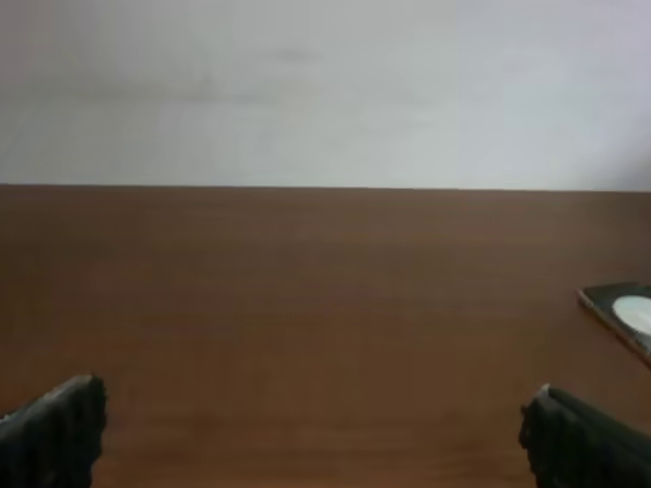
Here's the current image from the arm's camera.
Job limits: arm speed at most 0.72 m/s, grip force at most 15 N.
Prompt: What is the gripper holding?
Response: Nothing

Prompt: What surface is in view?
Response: A brown, wood-like surface

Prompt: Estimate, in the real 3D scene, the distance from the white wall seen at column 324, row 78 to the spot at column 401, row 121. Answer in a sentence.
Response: It comes to 11.0 cm.

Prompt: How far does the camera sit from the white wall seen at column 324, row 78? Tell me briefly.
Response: Estimated at 55.2 cm.

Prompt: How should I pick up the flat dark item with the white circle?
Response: Grip it gently by its edges

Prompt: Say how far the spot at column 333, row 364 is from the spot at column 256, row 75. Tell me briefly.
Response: About 37.4 cm, straight-line.

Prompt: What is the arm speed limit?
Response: 0.72 m/s

